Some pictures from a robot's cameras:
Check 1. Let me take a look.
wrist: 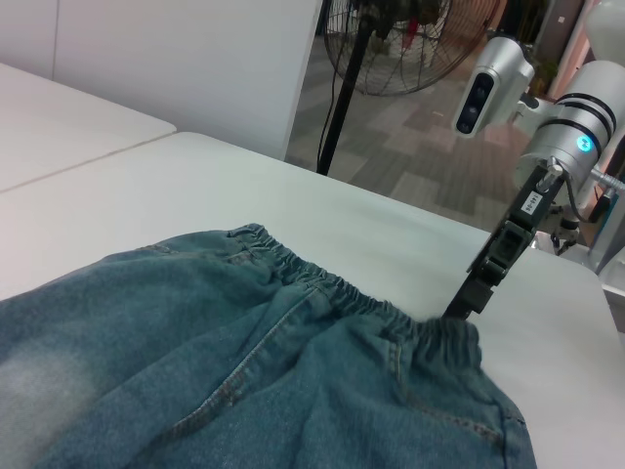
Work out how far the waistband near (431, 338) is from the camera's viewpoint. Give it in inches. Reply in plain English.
The camera is 17.4 inches from the waistband near (431, 338).
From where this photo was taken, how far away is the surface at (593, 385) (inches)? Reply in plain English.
I'd estimate 19.2 inches.
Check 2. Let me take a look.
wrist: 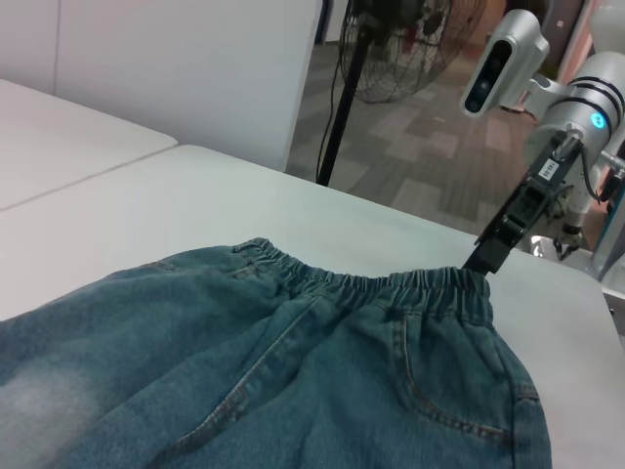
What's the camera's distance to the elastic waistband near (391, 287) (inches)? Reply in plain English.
The depth is 19.3 inches.
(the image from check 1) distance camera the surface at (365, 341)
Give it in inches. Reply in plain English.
Roughly 16.4 inches.
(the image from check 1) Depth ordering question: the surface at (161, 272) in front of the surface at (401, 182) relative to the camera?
Yep
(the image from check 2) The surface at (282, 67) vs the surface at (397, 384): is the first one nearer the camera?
Nope
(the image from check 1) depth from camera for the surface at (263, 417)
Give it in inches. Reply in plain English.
Somewhere near 12.9 inches.
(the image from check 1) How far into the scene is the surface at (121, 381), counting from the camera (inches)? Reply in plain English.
It's roughly 12.7 inches from the lens.
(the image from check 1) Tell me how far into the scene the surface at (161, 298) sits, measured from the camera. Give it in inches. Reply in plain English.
Close to 15.3 inches.
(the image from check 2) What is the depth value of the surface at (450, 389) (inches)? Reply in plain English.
Close to 16.2 inches.
